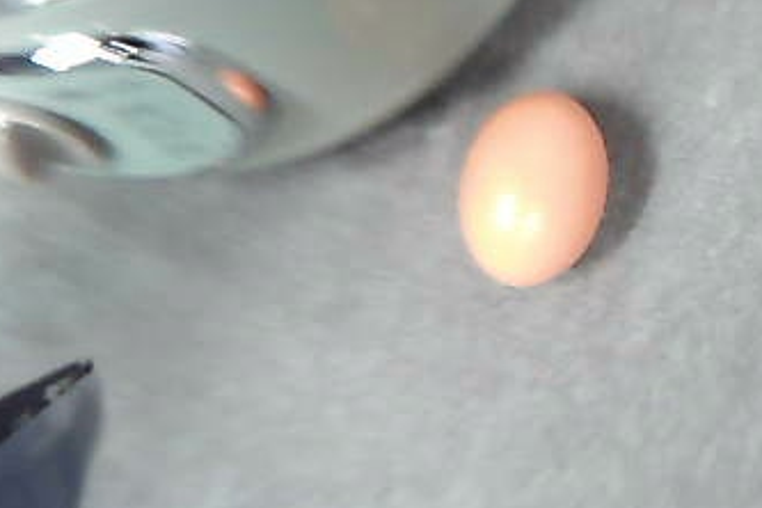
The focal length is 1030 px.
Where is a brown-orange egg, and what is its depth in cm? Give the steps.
Location: (534, 181)
Edges: (533, 94), (533, 284)
Size in the image = 284 - 94 = 190 px
Physical size ≈ 5.6 cm
Depth = focal length × physical size / size in the image = 1030 × 5.6 / 190 = 30.4 cm
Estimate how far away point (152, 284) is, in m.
0.36
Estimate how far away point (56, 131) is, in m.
0.27
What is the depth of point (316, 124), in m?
0.30
